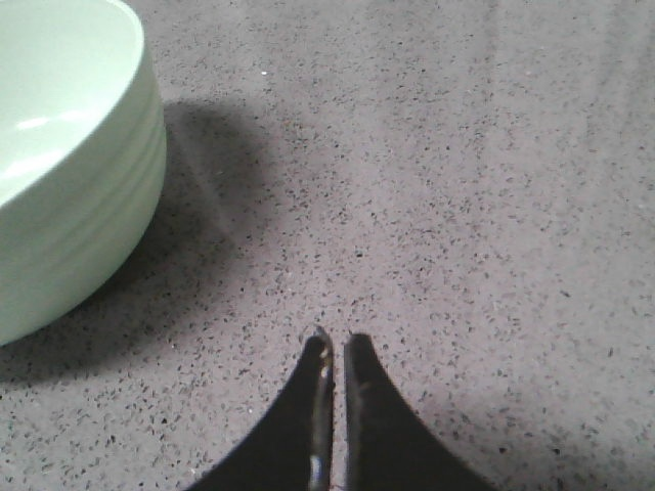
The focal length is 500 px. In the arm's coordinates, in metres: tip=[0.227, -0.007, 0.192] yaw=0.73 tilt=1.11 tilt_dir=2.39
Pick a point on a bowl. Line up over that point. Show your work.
Bowl: at (76, 106)
Spot straight below the gripper: (379, 477)
Offset right in the picture ≈ -0.150 m
Offset up in the picture ≈ 0.198 m
Picture right, in the arm's axes = (cos(yaw), sin(yaw)) = (cos(0.73), sin(0.73)) = (0.745, 0.667)
Picture up, in the arm's axes = (-sin(yaw), cos(yaw)) = (-0.667, 0.745)
Move = offset right × picture right + offset up × picture up = -0.150 × (0.745, 0.667) + 0.198 × (-0.667, 0.745) = (-0.244, 0.047) m
Target = tip + move = (0.227, -0.007) + (-0.244, 0.047) = (-0.017, 0.040) m
Distance to move = √((-0.244)² + 0.047²) = 0.248 m
Lined up before moving (within 0.02 m)? 0.248 ≥ 0.02, so no
